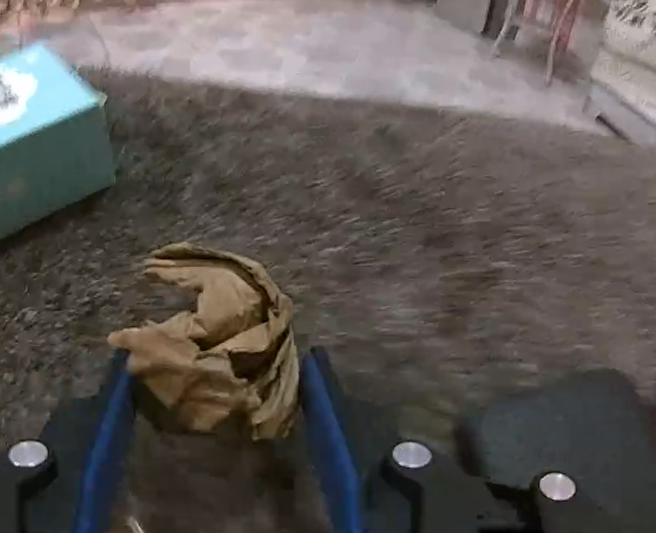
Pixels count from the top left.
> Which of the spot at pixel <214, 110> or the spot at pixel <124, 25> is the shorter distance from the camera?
the spot at pixel <214, 110>
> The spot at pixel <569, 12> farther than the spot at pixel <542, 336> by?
179.5 cm
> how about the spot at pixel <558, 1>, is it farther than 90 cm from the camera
yes
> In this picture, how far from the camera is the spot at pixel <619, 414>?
15.5 cm
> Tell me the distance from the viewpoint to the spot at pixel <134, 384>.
10.1 cm
